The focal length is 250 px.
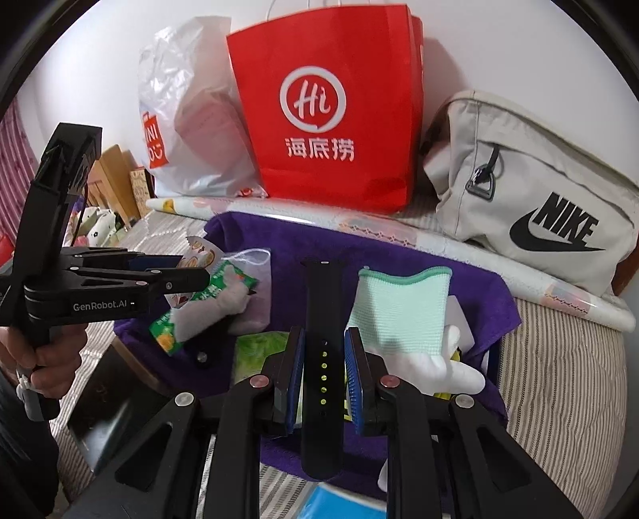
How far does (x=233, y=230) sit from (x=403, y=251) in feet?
0.679

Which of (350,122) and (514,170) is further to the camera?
(350,122)

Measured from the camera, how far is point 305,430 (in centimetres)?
9.7

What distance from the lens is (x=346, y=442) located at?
150mm

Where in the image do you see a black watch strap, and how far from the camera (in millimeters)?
(324, 318), 129 millimeters

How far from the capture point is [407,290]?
0.157 m

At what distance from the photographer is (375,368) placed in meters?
0.090

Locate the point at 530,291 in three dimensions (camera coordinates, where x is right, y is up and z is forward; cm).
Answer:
(22.4, -2.1, 19.7)

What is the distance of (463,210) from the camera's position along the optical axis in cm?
23.6

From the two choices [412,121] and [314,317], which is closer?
[314,317]

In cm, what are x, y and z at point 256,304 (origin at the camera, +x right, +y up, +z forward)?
(-6.7, -3.2, 23.6)

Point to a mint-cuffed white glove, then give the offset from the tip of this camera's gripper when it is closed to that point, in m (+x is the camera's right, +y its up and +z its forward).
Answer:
[403,315], offset (0.049, 0.009, 0.020)

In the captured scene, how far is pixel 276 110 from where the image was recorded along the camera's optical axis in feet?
0.858

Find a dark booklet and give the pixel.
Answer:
[103,403]

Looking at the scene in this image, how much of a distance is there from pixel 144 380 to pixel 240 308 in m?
0.112

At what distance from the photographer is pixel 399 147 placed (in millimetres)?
243

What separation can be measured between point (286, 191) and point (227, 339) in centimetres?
24.2

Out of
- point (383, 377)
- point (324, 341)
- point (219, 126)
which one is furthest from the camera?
point (219, 126)

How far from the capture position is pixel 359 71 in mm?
191

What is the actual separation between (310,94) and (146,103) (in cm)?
28.3
